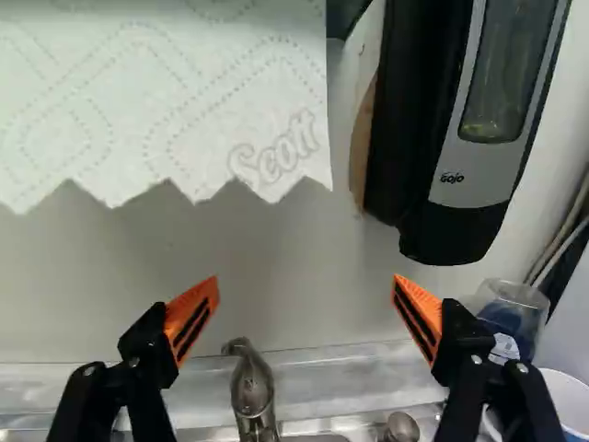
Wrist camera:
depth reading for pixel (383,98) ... 0.213 m
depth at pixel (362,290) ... 0.339 m
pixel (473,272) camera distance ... 0.346 m
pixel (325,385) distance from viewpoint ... 0.373 m
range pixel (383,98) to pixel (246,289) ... 0.287 m
